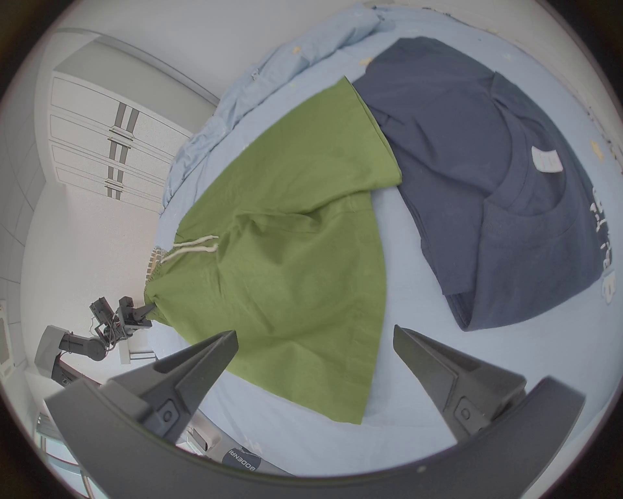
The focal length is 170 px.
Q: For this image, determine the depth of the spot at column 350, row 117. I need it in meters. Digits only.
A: 0.197
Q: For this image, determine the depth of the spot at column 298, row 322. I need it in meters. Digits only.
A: 0.174
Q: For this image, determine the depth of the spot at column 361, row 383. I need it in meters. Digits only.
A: 0.122
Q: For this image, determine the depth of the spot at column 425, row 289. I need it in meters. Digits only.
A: 0.126
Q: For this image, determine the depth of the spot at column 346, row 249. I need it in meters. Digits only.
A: 0.155
